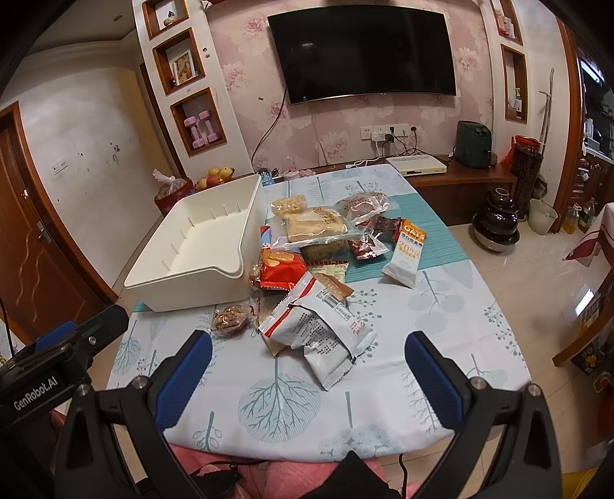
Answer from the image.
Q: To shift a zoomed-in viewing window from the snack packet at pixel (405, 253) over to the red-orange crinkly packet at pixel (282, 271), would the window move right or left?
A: Left
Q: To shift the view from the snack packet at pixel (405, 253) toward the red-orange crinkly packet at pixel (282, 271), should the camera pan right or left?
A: Left
